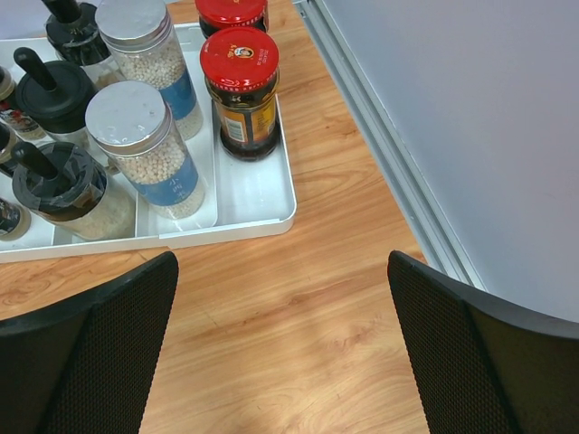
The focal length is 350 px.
How far would I have to move to get from the red-lidded dark jar at (240, 90) to the aluminium rail at (380, 154) in a straight line?
23.5 cm
In three-dimensional space, how far apart are the spot at (413, 136) and the silver-lidded jar at (145, 145)?
33.8 cm
The silver-lidded jar at (145, 145) closer than 10 cm to the lens? Return a boolean.
false
Which is nearer in depth, the red-lidded dark jar at (240, 90) or the aluminium rail at (380, 154)?
the red-lidded dark jar
What's the z-distance of the spot at (505, 153) from the camera?
31.8 cm
What depth would a depth sensor at the camera report for the spot at (413, 136)?
45.0 cm
For this image, determine the depth of the spot at (373, 154).
42.0 cm
Range to the spot at (374, 344)?
34.4 cm
